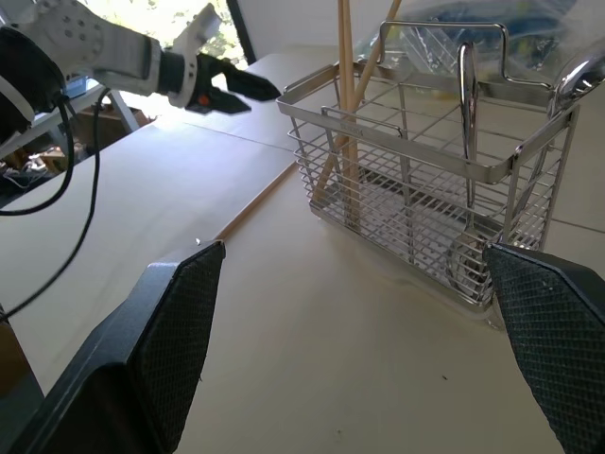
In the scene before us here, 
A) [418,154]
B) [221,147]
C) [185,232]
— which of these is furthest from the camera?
[221,147]

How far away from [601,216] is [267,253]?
0.301 metres

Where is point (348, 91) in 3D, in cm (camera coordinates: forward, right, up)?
(34.8, 4.7, 12.7)

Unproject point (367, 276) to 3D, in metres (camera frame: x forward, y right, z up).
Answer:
(0.336, 0.062, -0.045)

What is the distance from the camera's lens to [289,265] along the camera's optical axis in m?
0.372

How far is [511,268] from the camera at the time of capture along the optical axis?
88mm

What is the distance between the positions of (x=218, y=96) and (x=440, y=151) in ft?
1.021

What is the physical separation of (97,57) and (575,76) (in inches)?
14.47

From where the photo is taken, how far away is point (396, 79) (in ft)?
1.018

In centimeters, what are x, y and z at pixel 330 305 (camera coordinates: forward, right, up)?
(32.2, 2.8, -6.7)

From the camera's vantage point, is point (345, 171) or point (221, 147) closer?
point (345, 171)

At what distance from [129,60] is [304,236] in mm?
246

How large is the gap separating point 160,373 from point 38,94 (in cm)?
33.6

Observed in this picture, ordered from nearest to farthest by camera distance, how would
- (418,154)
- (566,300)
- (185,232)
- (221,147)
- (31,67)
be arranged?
(566,300) < (418,154) < (31,67) < (185,232) < (221,147)

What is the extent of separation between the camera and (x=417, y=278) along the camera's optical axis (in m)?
0.319

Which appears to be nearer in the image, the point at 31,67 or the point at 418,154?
the point at 418,154

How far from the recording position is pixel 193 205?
49.9 centimetres

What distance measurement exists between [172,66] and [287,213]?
199 mm

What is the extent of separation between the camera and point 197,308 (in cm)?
7.9

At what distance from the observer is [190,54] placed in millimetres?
391

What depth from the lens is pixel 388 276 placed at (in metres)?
0.329

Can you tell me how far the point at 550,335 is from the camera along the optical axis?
7.3 cm

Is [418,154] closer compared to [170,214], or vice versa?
[418,154]
